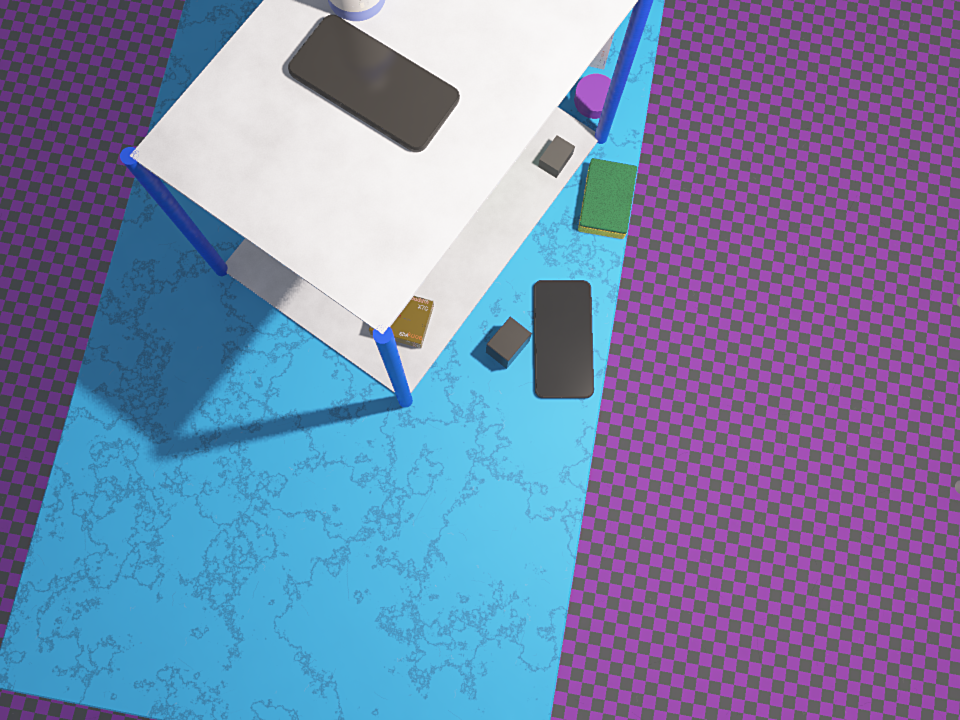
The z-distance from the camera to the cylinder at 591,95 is forty-six inches.
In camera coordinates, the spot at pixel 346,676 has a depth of forty-one inches.
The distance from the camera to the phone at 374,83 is thirty-three inches.
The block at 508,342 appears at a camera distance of forty-three inches.
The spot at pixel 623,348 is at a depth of seventy-four inches.
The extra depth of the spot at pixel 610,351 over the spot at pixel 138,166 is forty-one inches.
